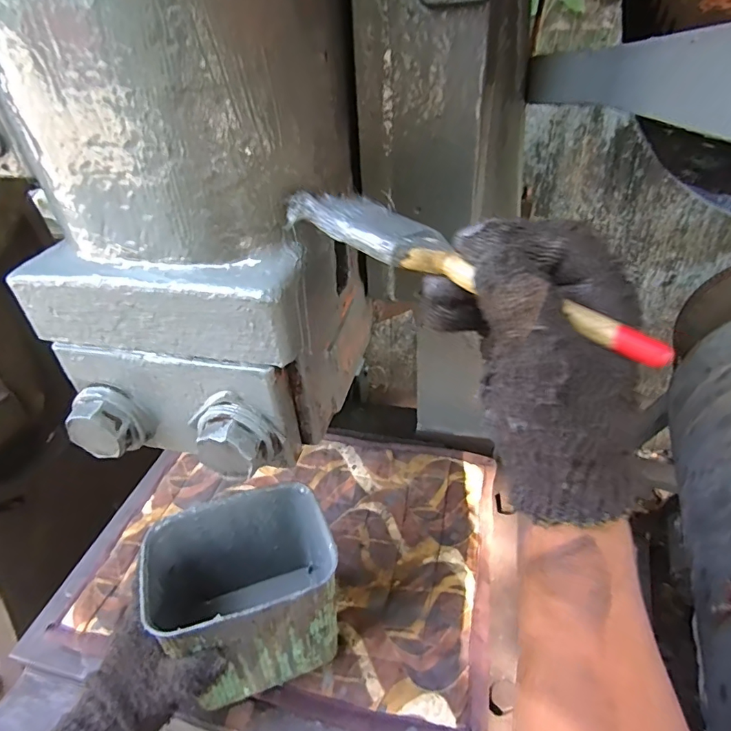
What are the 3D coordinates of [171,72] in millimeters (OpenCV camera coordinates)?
(-89, -134, 208)

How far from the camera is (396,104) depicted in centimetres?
31.4

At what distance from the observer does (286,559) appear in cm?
51.3

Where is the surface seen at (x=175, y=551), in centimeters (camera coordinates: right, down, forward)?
(-18.2, 17.7, 44.4)

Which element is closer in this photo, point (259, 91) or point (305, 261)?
point (259, 91)

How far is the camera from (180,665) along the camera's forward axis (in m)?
0.374

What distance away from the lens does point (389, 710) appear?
1.452 ft

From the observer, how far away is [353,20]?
29.0cm

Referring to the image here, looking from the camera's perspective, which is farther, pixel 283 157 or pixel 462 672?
pixel 462 672

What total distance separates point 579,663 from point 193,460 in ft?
1.927

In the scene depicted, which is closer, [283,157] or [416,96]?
[283,157]

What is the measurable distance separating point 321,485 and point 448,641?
24.9 centimetres

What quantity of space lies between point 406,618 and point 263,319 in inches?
15.73

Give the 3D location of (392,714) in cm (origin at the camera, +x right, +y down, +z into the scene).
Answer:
(2.4, 32.6, 44.0)

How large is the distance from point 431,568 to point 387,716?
152 mm

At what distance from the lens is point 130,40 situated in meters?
0.200

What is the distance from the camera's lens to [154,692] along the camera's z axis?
37.0 cm

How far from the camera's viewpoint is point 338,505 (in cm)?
62.0

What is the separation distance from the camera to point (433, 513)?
603 mm

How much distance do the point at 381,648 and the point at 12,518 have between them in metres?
1.502

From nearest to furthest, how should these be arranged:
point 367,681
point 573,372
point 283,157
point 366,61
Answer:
point 573,372 → point 283,157 → point 366,61 → point 367,681

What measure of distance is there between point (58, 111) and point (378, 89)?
192 millimetres

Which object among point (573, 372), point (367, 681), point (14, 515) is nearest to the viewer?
point (573, 372)
